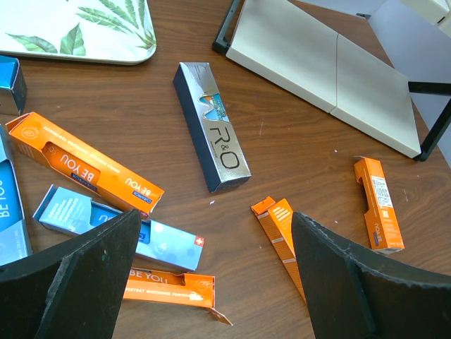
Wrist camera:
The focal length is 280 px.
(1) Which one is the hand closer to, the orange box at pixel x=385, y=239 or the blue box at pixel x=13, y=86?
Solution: the blue box
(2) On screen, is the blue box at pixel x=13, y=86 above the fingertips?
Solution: yes
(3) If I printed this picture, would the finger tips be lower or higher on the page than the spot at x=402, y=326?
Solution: higher
